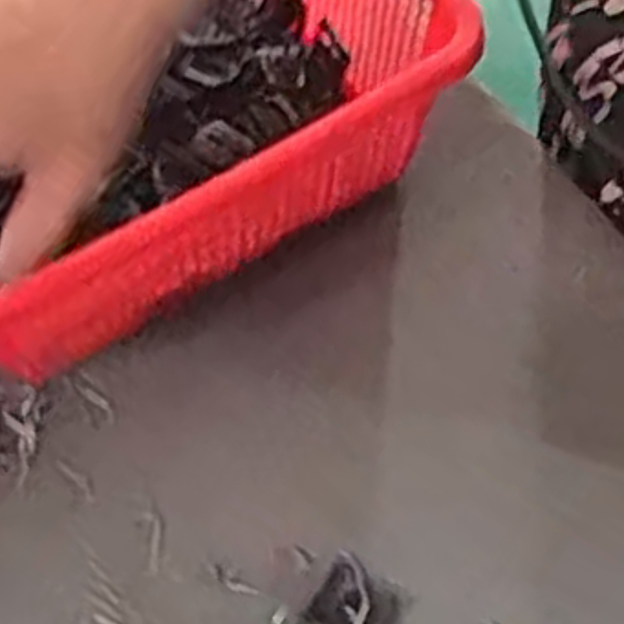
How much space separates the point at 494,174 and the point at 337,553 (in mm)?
213

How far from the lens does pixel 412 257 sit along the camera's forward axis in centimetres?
57.2

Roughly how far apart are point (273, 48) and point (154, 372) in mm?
189

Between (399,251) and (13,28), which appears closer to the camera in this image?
(13,28)

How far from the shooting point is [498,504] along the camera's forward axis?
0.521m

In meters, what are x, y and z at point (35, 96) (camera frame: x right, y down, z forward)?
(-0.092, -0.072, 0.383)

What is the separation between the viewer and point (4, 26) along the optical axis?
380 mm

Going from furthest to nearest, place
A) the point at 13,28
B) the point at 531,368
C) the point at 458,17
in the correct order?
the point at 531,368, the point at 458,17, the point at 13,28

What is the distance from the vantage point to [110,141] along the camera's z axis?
0.402 metres

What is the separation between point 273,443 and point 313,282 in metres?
0.085

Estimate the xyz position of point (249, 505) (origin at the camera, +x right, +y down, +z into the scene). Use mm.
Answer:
(-27, 85, 513)

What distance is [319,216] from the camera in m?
0.565

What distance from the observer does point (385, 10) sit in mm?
595

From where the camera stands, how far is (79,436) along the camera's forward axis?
529 millimetres

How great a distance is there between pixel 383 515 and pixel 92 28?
0.807 feet

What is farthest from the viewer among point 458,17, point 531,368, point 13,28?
point 531,368

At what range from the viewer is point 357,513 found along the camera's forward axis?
20.11 inches

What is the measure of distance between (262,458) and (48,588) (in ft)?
0.353

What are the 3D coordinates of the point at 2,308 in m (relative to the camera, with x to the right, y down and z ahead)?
(-0.114, -0.001, 0.429)

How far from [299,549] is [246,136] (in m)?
0.208

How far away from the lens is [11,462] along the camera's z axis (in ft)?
1.723

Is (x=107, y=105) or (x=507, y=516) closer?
(x=107, y=105)

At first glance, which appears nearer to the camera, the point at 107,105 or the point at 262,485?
the point at 107,105
